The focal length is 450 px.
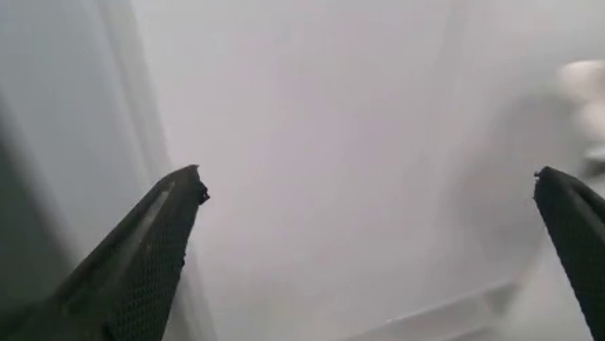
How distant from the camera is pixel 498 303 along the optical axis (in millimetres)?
726

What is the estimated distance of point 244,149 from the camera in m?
0.346

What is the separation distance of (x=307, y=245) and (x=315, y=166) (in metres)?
0.091

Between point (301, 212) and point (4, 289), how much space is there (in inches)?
12.62

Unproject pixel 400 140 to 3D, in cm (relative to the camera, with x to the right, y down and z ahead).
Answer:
(8.4, -2.6, 38.3)

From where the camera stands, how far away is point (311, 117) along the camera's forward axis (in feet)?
1.119

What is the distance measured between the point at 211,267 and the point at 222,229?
0.149 feet

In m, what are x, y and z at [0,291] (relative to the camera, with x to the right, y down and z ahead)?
(-0.299, 0.120, 0.458)

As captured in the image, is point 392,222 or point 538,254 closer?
point 392,222

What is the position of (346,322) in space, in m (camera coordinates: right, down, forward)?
(0.055, 0.188, 0.542)

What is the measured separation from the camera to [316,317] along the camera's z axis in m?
0.505

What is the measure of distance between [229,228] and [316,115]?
0.392 feet

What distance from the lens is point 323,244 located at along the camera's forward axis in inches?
16.64

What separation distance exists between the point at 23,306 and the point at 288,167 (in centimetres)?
36.0

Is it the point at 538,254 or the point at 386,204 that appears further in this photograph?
the point at 538,254

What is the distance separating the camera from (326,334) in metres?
0.544

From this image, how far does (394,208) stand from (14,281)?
0.412m

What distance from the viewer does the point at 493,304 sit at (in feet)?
2.368

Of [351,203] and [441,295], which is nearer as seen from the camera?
[351,203]

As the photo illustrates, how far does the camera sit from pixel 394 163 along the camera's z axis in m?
0.395

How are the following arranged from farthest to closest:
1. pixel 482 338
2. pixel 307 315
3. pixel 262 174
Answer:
pixel 482 338, pixel 307 315, pixel 262 174

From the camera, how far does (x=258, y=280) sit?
0.425 meters

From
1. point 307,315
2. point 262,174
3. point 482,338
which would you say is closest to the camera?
point 262,174
